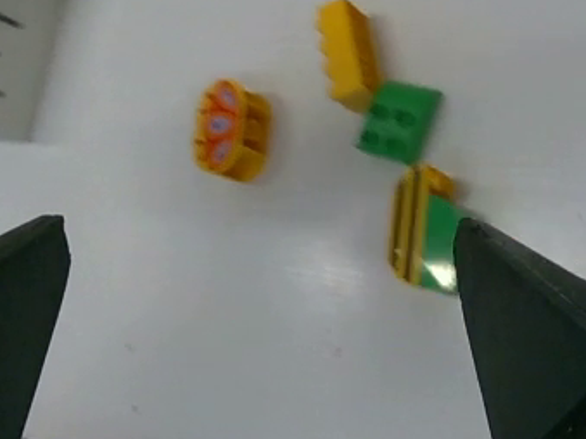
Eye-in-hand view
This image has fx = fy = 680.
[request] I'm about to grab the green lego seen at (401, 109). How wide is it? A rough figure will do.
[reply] 4cm.
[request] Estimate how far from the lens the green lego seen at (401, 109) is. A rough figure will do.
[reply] 38cm.
